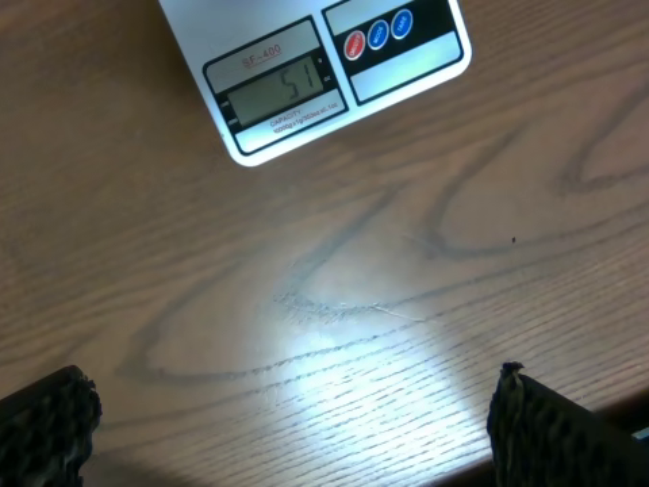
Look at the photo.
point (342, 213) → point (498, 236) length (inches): 4.0
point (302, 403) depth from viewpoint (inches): 11.5
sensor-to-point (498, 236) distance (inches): 11.3
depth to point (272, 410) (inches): 11.5
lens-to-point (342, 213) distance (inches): 11.0
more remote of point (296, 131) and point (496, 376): point (496, 376)
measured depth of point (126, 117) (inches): 10.3
